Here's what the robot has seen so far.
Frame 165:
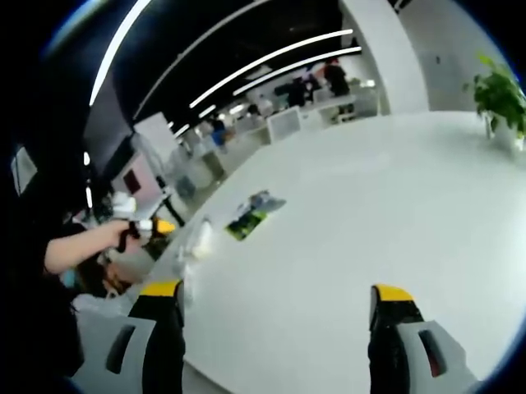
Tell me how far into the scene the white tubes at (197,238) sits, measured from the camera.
44.3 centimetres
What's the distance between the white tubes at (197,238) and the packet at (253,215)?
17.0 centimetres
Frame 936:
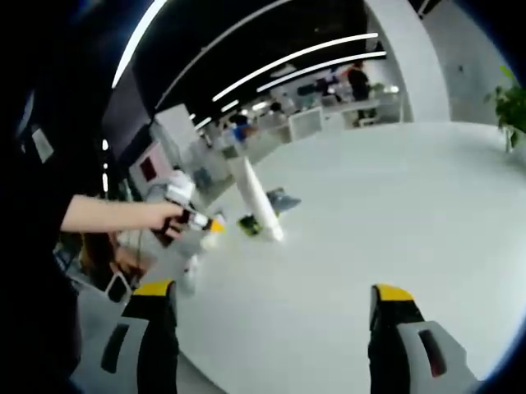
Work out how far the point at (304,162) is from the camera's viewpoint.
70.2 centimetres
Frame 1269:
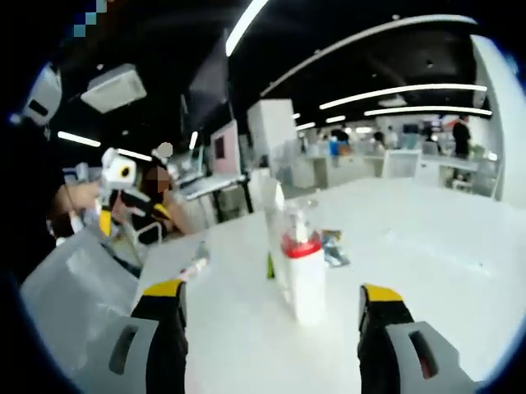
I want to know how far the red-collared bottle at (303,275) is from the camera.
16.8 centimetres
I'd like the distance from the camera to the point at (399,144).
326.6 centimetres
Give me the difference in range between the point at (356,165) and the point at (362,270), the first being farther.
217.2 centimetres
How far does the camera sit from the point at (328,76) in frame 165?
316.6 centimetres
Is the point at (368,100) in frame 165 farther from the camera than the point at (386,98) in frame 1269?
No
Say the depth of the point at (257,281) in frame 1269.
29.9 centimetres
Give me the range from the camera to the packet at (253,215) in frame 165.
47.6 centimetres
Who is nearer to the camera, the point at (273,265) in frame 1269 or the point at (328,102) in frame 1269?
The point at (273,265) in frame 1269
